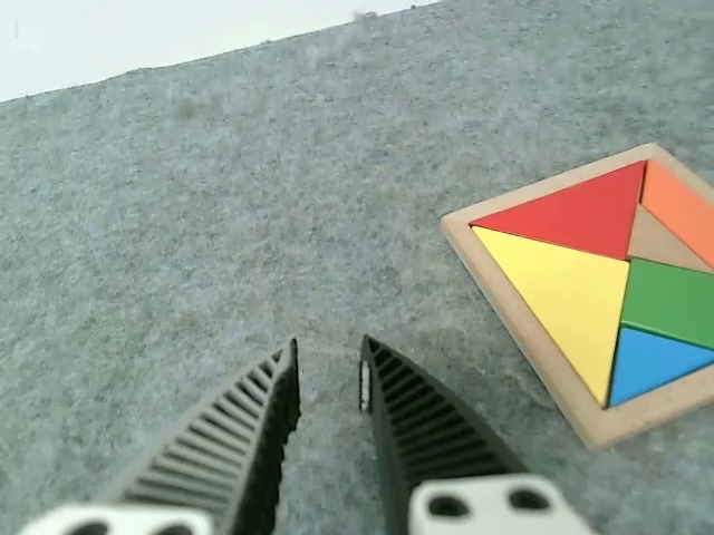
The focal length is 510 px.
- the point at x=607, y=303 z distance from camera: 191 millimetres
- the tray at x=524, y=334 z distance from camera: 189 millimetres
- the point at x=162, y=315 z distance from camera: 218 millimetres
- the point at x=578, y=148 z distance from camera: 247 millimetres
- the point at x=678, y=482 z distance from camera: 161 millimetres
